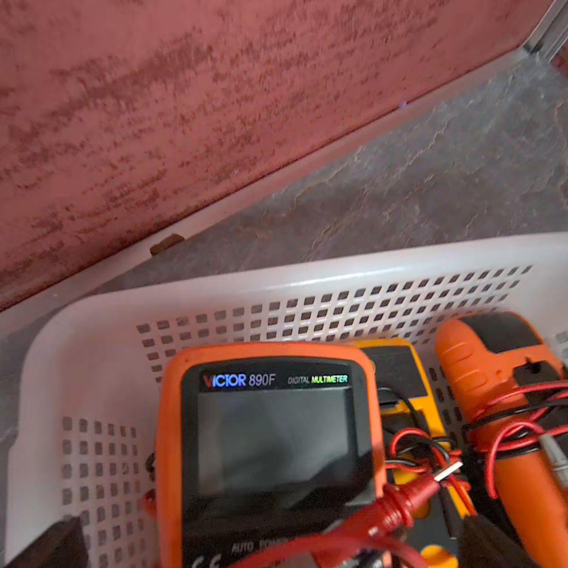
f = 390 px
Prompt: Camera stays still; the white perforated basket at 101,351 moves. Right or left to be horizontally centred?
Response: Right

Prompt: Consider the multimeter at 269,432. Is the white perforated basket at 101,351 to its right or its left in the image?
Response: Left

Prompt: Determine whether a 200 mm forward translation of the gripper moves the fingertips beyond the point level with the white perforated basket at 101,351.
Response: Yep

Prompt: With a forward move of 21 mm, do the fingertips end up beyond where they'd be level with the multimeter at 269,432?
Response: Nope

